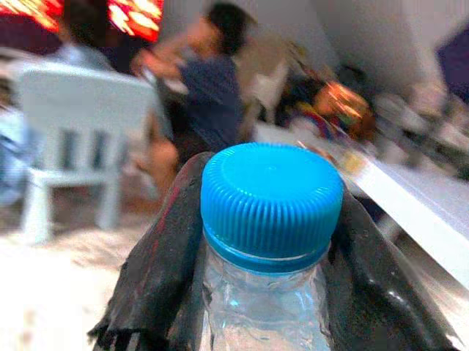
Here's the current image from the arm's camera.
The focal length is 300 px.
Does the width of the blue ribbed cap exceed 5 cm? (yes/no) Answer: no
Report the depth value at the blue ribbed cap. (in centimeters) Number only. Answer: 5.8
